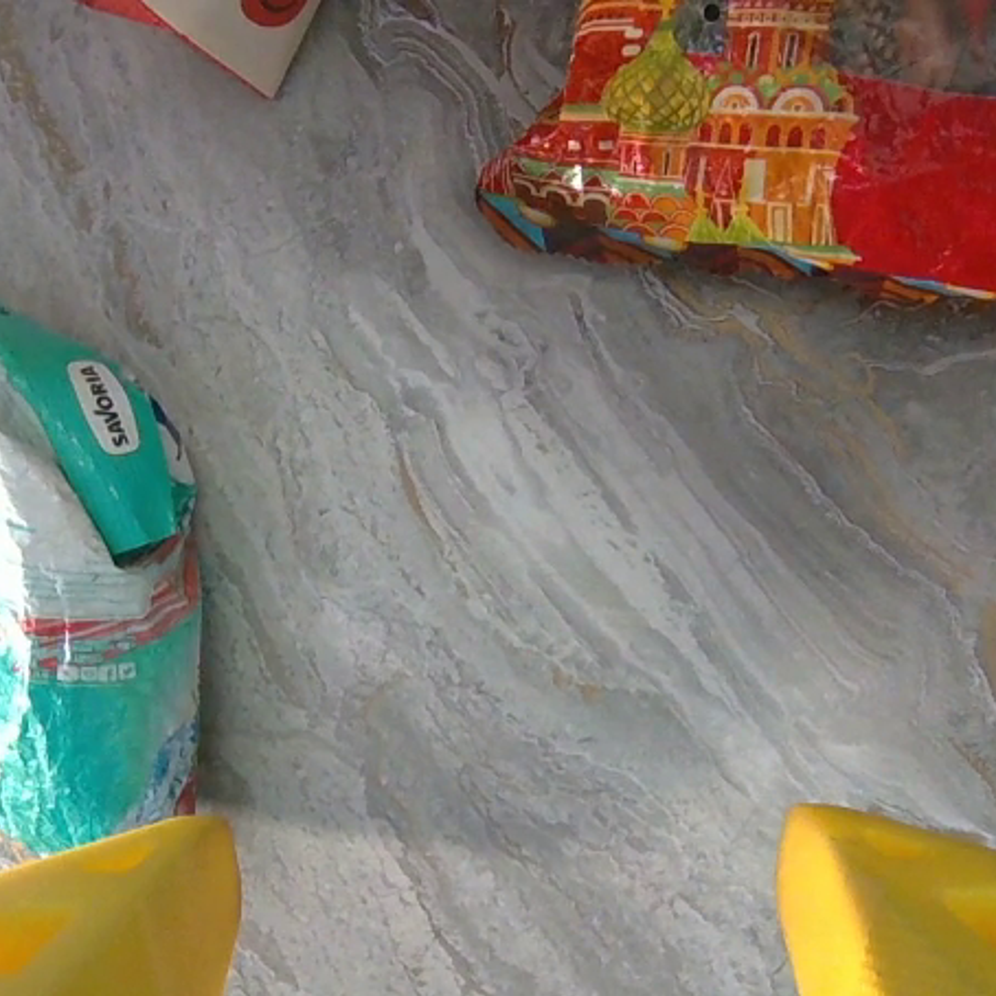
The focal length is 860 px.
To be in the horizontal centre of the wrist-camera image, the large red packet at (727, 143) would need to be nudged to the left.
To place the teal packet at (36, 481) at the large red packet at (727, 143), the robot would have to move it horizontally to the right in the image.
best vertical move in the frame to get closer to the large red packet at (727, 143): up
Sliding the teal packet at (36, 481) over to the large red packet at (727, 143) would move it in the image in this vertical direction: up.
